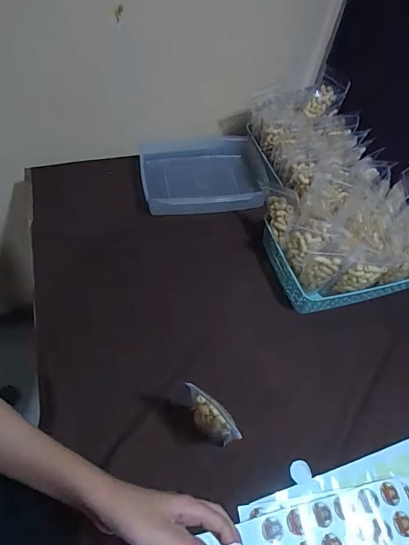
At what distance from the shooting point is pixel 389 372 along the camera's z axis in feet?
2.227

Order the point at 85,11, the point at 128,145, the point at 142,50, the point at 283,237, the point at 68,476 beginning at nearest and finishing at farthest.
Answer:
1. the point at 68,476
2. the point at 85,11
3. the point at 142,50
4. the point at 283,237
5. the point at 128,145

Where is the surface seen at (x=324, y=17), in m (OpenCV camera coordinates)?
(0.328, -0.700, 0.992)

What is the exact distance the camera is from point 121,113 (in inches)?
29.36

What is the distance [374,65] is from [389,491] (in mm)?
853

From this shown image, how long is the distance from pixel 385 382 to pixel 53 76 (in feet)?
2.624

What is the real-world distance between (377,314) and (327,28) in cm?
83.3

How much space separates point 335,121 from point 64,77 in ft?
2.033

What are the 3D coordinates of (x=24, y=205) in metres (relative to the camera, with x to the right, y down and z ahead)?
(-0.512, -0.191, 1.033)

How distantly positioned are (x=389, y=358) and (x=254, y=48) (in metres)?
0.646

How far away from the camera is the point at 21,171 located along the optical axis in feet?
3.092

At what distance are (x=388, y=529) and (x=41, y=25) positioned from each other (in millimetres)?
869

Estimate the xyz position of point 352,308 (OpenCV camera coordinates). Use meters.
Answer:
(0.305, 0.073, 0.754)

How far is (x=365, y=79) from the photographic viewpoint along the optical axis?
0.851 metres

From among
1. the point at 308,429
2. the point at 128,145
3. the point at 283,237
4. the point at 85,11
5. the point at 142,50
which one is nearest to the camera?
the point at 85,11

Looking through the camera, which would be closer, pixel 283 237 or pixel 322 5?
pixel 283 237

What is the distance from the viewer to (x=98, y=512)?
330 millimetres

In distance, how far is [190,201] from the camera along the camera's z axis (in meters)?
0.813

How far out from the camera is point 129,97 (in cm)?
68.9

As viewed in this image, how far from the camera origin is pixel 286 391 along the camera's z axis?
0.629 m

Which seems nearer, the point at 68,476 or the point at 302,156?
the point at 68,476

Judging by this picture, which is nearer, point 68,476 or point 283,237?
point 68,476

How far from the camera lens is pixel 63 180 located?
0.956 metres
